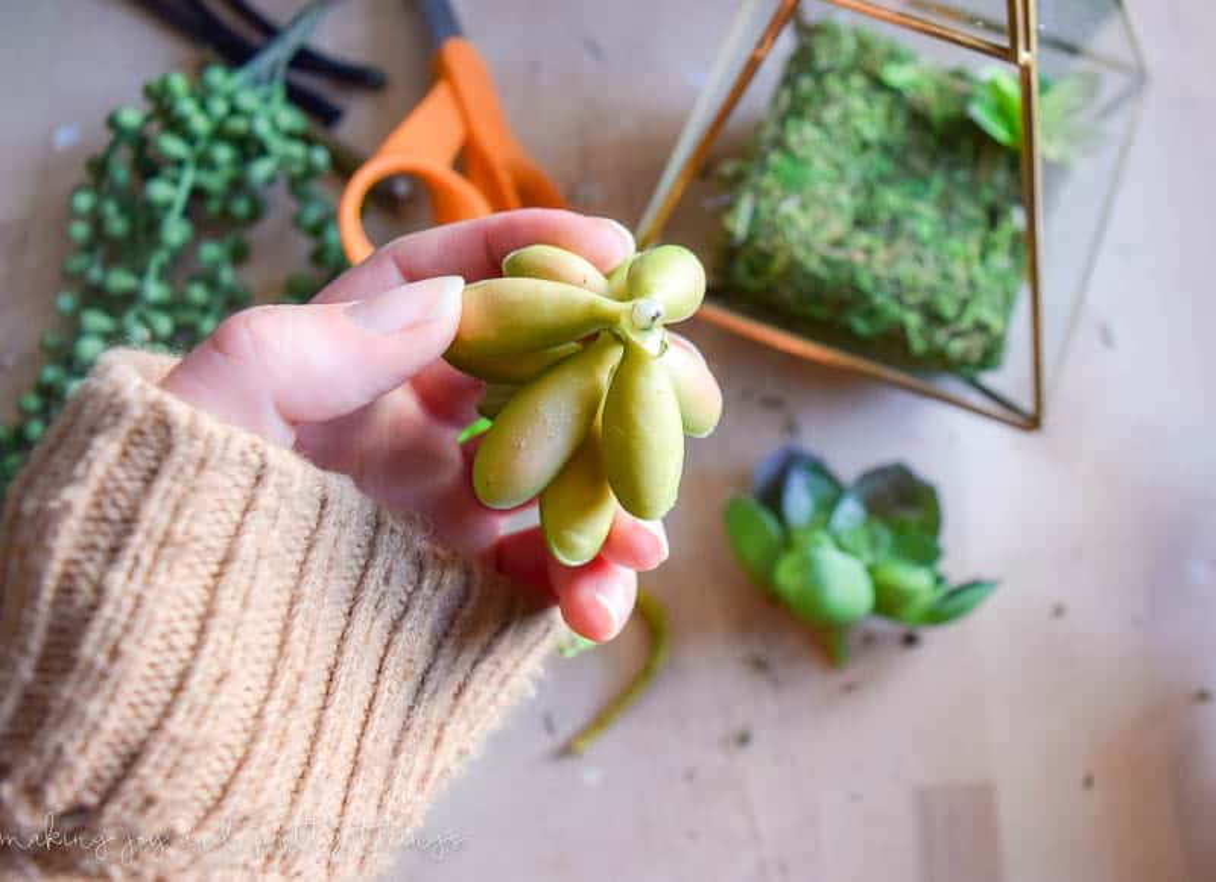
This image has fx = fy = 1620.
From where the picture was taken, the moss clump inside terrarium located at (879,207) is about 0.442 m away.
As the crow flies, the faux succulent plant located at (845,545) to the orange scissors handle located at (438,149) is 0.156 m.
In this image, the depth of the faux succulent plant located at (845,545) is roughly 0.438 m.
